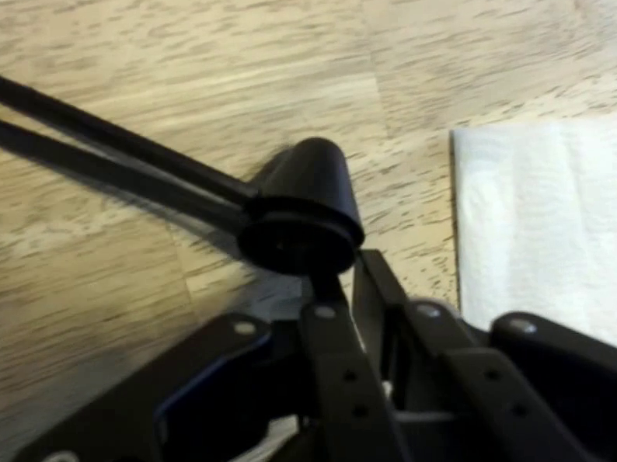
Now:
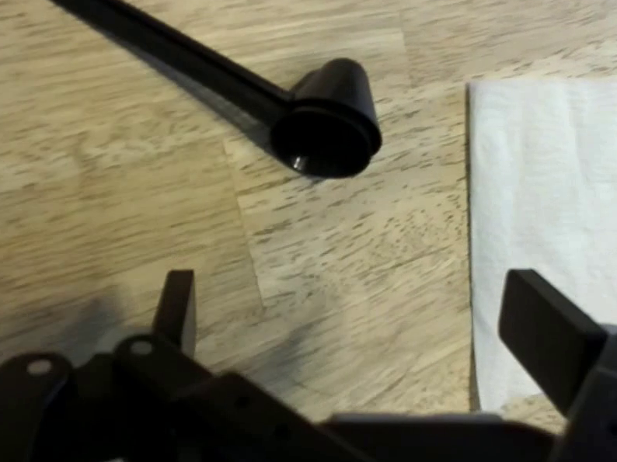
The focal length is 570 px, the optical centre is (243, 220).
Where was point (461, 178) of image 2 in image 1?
[448, 237]
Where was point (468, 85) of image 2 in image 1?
[452, 132]
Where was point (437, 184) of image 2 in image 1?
[421, 246]
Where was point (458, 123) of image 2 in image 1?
[443, 176]
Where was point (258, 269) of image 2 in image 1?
hidden
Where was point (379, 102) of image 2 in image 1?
[352, 158]
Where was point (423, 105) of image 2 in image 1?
[401, 159]
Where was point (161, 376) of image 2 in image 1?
on the gripper
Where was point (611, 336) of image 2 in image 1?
on the gripper
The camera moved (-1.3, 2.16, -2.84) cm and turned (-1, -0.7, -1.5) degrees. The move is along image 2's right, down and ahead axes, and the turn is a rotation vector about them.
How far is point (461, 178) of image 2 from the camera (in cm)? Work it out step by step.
Match in image 1: (448, 237)
Lens distortion: small
Without the rotation = (448, 237) rotated by (1, 0.7, 1.5) degrees = (455, 233)
Parallax in y = 233 − 178 = 55 px
Pixels from centre = 233 − 220 = 13 px
Depth = (focal length × move down − pixels from centre × move ahead) ÷ parallax = (570 × 2.16 − 13 × (-2.84)) ÷ 55 = (1231.2 − (-36.92)) ÷ 55 = 1268.12 ÷ 55 = 23.1 cm
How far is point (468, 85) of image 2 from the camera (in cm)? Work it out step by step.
Match in image 1: (452, 132)
Lens distortion: small
Without the rotation = (452, 132) rotated by (1, 0.7, 1.5) degrees = (463, 127)
Parallax in y = 127 − 85 = 42 px
Pixels from centre = 127 − 220 = -93 px
Depth = (focal length × move down − pixels from centre × move ahead) ÷ parallax = (570 × 2.16 − (-93) × (-2.84)) ÷ 42 = (1231.2 − 264.12) ÷ 42 = 967.08 ÷ 42 = 23.0 cm
